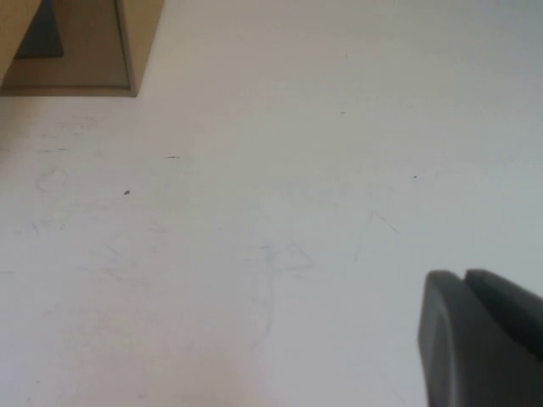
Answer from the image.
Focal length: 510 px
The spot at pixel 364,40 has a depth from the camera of 509 mm.
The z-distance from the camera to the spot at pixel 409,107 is 417 mm.
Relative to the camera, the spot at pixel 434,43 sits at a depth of 506 mm.
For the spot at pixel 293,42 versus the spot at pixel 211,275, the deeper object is the spot at pixel 293,42.
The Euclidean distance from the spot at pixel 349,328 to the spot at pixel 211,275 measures 79 mm.
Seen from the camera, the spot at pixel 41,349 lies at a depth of 247 mm.
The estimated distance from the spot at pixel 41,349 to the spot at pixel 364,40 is 407 mm.
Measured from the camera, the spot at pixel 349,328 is 258 mm away.
